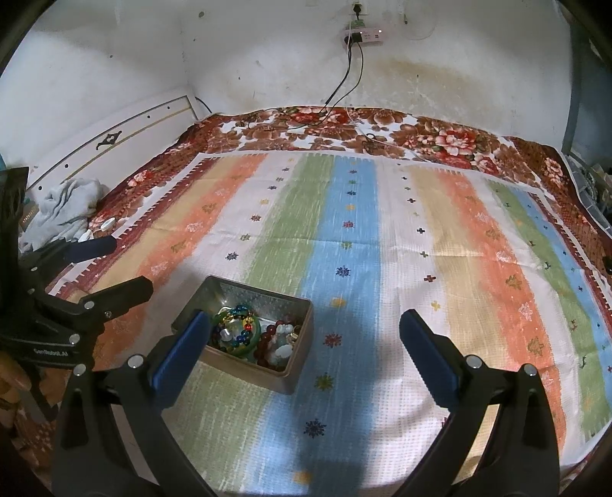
How far apart, point to point, are the surface at column 208, row 380 and the floral blanket seen at column 439, row 141 in cm? No need to be exact. Reply in plain English.
They're about 99 cm apart.
Distance between the surface at column 415, row 104 and the surface at column 163, row 357 please
Give it in cm. No need to be exact. Reply in plain English.
The distance is about 116 cm.
Depth to the surface at column 360, row 172, please. Give it in cm. No need to be exact. Reply in plain English.
Looks like 60 cm.
farther from camera: the floral blanket seen at column 439, row 141 or the surface at column 163, row 357? Reply in plain English.
My answer is the floral blanket seen at column 439, row 141.
Is the camera closer to the surface at column 293, row 88 than to the surface at column 175, row 309? Return a boolean.
false
What's farther from the viewpoint: the surface at column 208, row 380 or the surface at column 374, row 121? Reply in plain English.
That's the surface at column 374, row 121.
Depth of the surface at column 415, row 104 from the viewer in cm? No need to be exact. Reply in plain English.
Its depth is about 83 cm.
